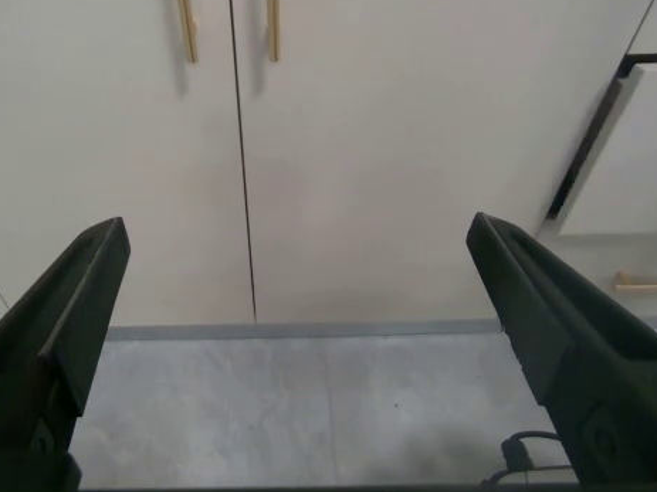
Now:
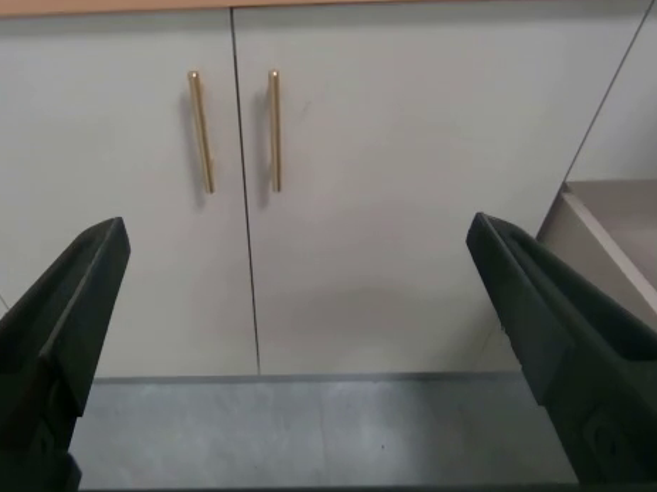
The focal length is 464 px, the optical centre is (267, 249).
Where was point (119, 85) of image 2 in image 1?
out of view
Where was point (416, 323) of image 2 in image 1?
[434, 254]
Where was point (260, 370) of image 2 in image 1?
[256, 319]
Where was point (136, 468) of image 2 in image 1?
[115, 430]
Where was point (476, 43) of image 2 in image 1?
out of view
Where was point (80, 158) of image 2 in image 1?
[27, 15]
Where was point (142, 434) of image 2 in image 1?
[122, 394]
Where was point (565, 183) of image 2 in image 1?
[619, 59]
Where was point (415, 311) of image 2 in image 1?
[433, 237]
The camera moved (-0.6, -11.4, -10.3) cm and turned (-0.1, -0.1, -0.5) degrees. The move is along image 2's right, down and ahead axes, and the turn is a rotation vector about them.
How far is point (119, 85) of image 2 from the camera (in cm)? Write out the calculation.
Same point in image 1: out of view, so can't triangulate
Depth by eye ~ 46.9 cm
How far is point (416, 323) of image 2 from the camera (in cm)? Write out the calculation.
Same point in image 1: (434, 254)
Lens distortion: small
Corrected for the turn = (434, 254) rotated by (0.1, 0.1, 0.5) degrees = (435, 255)
Parallax in y = 255 - 323 = -68 px
Pixels from centre = 255 - 249 = 6 px
Depth = (focal length * move down - pixels from centre * move ahead) / parallax = (464 * (-11.4) - 6 * (-10.3)) / (-68) = (-5289.6 - (-61.8)) / (-68) = -5227.8 / (-68) = 76.9 cm
